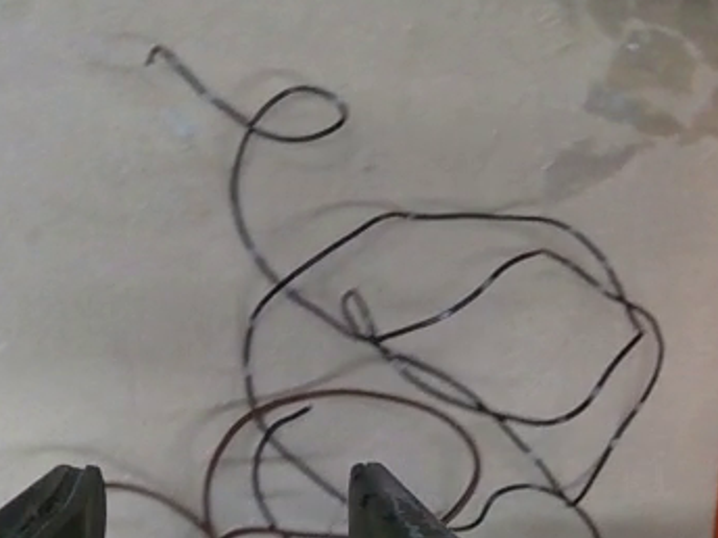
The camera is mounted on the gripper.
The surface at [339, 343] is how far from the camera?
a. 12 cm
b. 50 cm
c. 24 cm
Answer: c. 24 cm
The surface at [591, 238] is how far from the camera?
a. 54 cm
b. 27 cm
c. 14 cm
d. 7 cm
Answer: b. 27 cm
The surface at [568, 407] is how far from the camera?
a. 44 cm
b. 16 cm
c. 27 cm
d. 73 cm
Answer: c. 27 cm
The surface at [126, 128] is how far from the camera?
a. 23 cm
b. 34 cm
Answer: a. 23 cm
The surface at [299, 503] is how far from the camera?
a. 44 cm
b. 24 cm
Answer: b. 24 cm
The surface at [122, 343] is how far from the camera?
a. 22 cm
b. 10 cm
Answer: a. 22 cm
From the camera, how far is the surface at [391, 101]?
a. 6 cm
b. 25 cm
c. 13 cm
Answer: b. 25 cm
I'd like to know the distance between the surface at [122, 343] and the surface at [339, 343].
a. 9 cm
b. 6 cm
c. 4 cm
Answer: b. 6 cm
